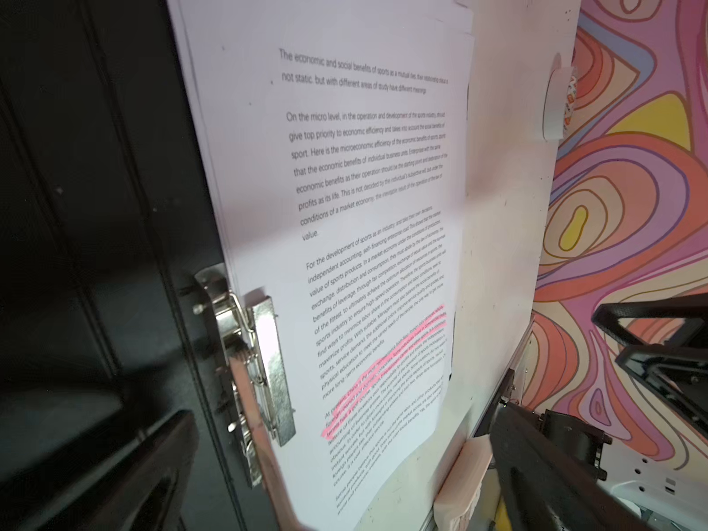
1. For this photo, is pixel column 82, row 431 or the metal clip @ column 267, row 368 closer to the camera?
pixel column 82, row 431
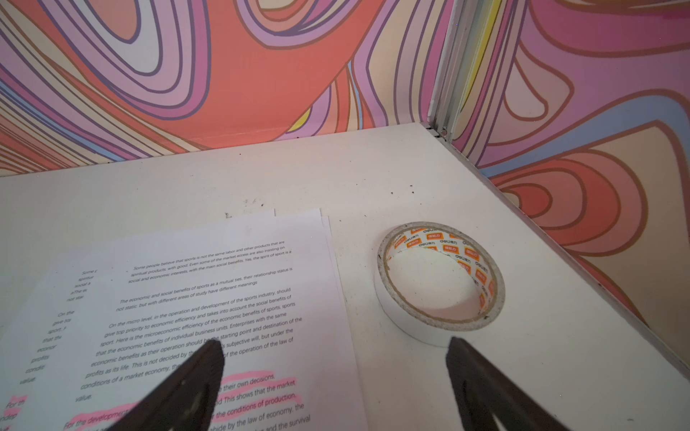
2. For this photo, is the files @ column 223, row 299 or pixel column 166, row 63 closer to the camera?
the files @ column 223, row 299
